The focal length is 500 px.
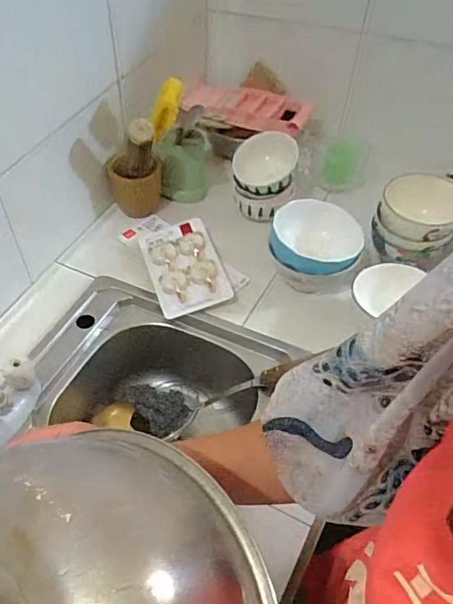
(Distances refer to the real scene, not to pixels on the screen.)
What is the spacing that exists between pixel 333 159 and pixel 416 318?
796 millimetres

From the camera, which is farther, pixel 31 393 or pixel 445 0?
pixel 445 0

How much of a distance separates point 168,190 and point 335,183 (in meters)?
0.32

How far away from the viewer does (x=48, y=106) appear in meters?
1.19

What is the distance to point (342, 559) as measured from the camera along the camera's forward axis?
54.4 cm

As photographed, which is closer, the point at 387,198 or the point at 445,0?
the point at 387,198

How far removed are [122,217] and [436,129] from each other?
2.425 feet

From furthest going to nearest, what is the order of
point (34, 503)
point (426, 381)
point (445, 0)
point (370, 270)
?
point (445, 0)
point (370, 270)
point (426, 381)
point (34, 503)

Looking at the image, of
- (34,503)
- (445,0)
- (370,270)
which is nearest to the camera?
(34,503)

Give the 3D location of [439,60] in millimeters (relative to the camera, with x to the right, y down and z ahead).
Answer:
(400, -451, 1121)

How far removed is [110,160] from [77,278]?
0.23m

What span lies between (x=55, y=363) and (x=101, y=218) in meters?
0.31

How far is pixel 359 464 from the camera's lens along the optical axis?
34.7cm

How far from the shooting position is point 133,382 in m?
0.87

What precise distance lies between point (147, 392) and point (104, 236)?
0.979 feet

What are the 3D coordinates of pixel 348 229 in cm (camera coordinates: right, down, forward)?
(19.2, -11.1, 87.4)

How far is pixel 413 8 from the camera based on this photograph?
3.115 feet

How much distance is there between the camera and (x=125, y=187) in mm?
970

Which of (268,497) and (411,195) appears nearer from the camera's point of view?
(268,497)

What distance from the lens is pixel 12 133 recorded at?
48.44 inches

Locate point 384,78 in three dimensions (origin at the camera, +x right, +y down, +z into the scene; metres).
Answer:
(0.289, -0.410, 1.078)

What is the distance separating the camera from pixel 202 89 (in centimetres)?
116.5

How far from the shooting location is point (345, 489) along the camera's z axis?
36.6 cm
